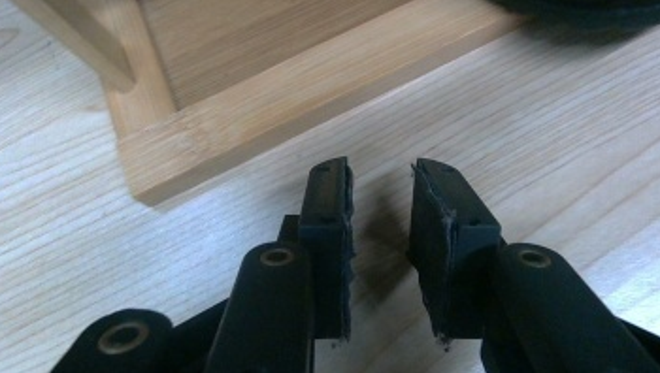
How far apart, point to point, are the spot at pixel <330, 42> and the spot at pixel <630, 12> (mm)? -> 79 millimetres.
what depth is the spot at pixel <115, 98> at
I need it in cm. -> 13.0 centimetres.
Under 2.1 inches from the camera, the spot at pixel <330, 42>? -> No.
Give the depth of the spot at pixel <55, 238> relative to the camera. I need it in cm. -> 12.9 centimetres.
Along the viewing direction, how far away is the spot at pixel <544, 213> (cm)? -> 11.0 centimetres.
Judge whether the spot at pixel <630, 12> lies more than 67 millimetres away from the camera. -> Yes.
